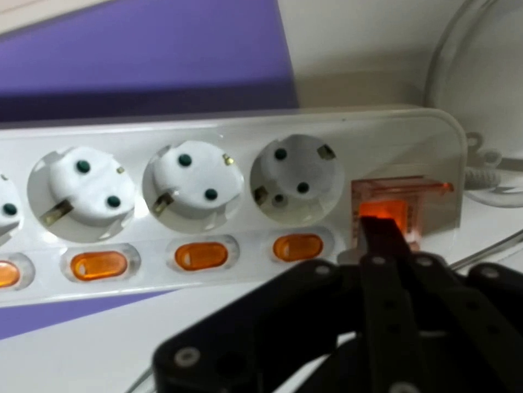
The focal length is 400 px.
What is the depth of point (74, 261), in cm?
16.6
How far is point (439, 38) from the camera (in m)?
0.200
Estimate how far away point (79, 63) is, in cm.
17.7
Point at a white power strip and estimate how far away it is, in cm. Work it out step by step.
Position in the image: (385, 144)
Edges: (204, 120), (213, 283)
Size in pixels = sqrt((213 - 204)^2 + (283 - 120)^2) = 163 px
Physical size ≈ 7.2 cm
Depth = focal length * physical size / size in pixels = 400 * 7.2 / 163 = 17.7 cm
